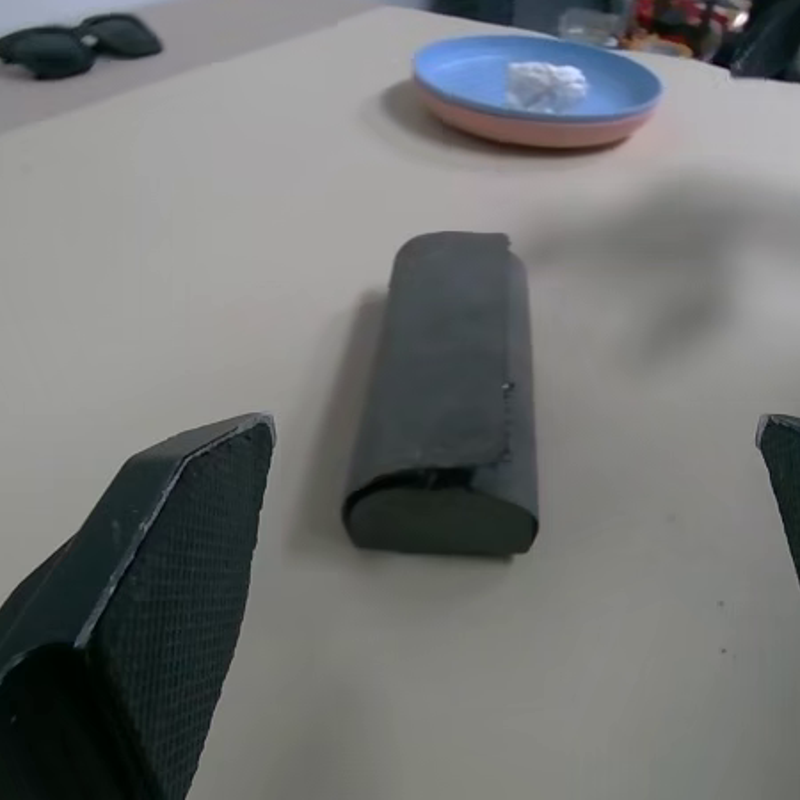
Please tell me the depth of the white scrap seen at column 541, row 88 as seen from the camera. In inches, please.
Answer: 19.4
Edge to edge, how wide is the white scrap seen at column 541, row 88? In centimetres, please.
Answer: 3.3
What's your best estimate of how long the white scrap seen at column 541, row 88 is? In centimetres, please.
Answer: 5.8
